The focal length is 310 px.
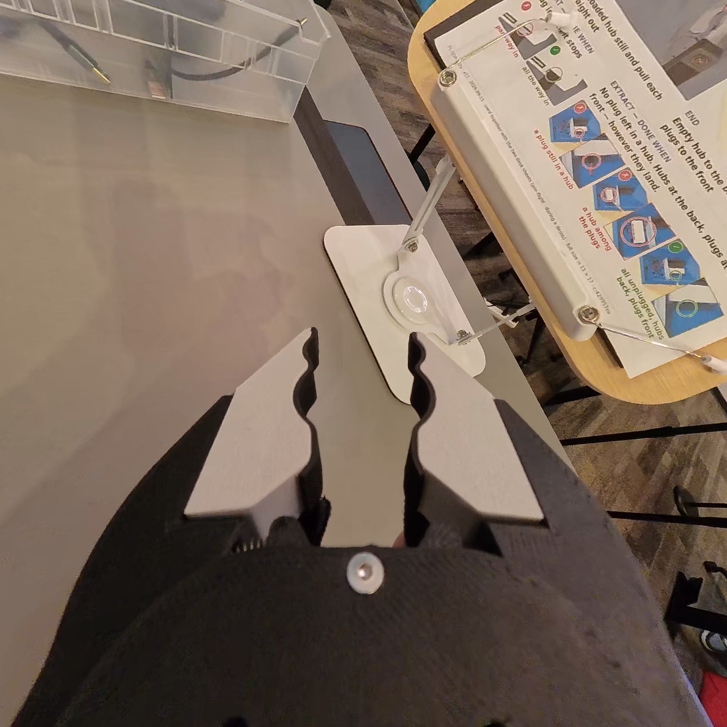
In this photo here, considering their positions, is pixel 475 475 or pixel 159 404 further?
pixel 159 404

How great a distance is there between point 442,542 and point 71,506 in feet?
0.766

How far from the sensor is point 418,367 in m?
0.107

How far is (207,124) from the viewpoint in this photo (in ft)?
1.070

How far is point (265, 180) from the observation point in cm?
33.8

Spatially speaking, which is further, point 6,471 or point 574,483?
point 6,471

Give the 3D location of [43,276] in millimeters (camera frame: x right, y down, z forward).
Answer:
(-225, -61, 214)

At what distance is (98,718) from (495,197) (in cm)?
27.0

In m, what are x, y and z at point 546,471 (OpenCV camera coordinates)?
(0.043, 0.025, 0.072)

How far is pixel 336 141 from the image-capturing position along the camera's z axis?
16.52 inches

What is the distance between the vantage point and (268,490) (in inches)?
2.59

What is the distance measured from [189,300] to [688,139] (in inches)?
14.53

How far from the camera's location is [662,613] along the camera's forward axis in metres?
1.649

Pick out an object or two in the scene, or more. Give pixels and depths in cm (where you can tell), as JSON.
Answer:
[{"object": "grey table", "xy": [157, 236], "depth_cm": 26.2}, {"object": "clear bin", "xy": [236, 91]}, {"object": "black cable", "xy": [220, 72]}, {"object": "instruction sheet", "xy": [590, 157], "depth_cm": 20.6}]

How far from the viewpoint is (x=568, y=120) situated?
0.210 metres

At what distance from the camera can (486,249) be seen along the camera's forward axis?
6.731 feet

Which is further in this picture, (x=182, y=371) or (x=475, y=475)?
(x=182, y=371)

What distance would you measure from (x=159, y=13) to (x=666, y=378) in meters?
0.465
